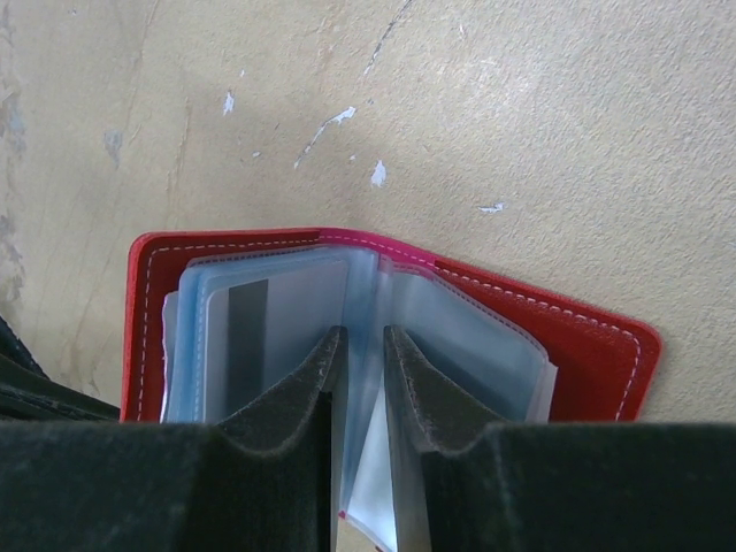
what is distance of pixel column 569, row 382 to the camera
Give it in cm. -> Approximately 12.4 cm.
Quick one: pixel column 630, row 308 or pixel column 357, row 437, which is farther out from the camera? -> That's pixel column 357, row 437.
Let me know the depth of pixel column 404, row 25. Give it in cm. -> The camera is 13.7 cm from pixel column 404, row 25.
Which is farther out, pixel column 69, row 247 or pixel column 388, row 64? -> Pixel column 69, row 247 is the more distant one.
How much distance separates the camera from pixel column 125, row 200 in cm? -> Its depth is about 23.4 cm.
